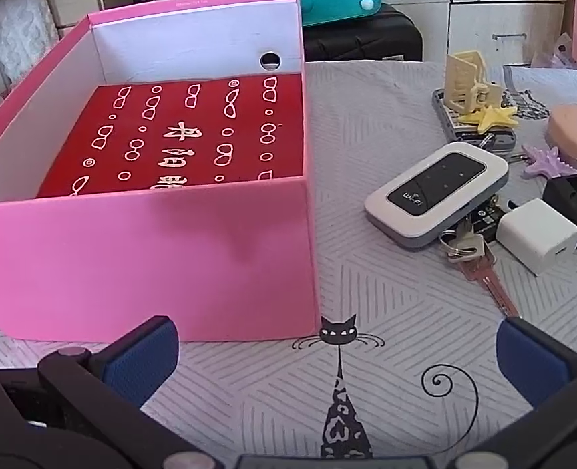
Question: Between the surface at x=556, y=190 and the surface at x=50, y=7, what's the distance?
Answer: Roughly 1.278 m in a straight line.

Question: I want to know how far the surface at x=50, y=7 is from the camera.
Answer: About 1.119 m from the camera.

Question: Find the real distance, not the image one, between the surface at x=511, y=208 and the surface at x=447, y=221.
Answer: It comes to 0.055 m.

